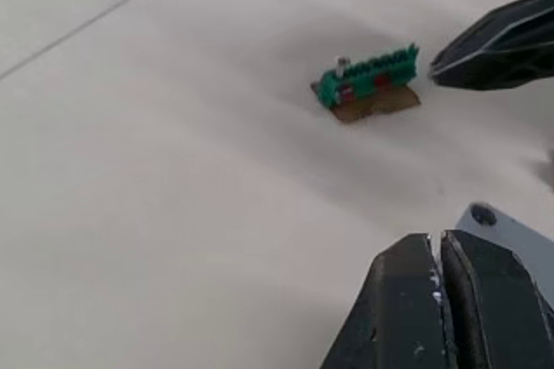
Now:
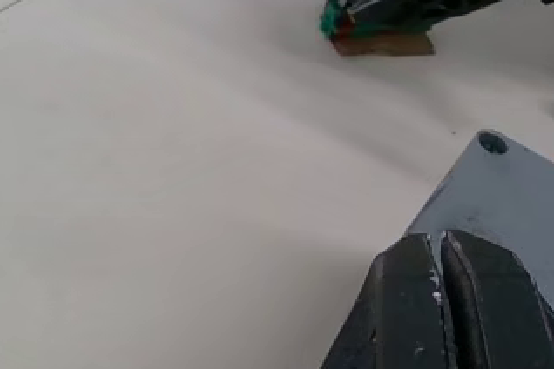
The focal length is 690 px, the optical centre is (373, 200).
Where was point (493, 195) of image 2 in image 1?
hidden
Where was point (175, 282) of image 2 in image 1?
[178, 343]
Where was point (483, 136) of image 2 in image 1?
[474, 208]
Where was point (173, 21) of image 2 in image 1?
[171, 83]
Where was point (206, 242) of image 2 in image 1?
[207, 302]
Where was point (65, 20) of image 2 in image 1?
[67, 82]
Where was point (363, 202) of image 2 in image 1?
[354, 260]
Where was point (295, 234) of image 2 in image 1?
[291, 292]
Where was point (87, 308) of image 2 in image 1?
out of view
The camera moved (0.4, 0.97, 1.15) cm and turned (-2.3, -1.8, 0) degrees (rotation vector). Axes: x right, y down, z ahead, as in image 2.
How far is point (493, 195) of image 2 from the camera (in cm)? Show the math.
Match in image 1: hidden, so can't triangulate
Depth ≈ 15.0 cm
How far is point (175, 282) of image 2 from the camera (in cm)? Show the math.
Match in image 1: (178, 343)
Lens distortion: small
With the camera's turn undone = (178, 343) rotated by (2.3, 1.8, 0) degrees = (203, 313)
Shift in y = 313 - 282 = 31 px
Pixels from centre = 313 - 200 = 113 px
Depth = (focal length · move down - pixels from centre · move ahead) / shift = (690 · 0.97 - 113 · 1.15) / 31 = (669.3 - 129.95) / 31 = 539.35 / 31 = 17.4 cm
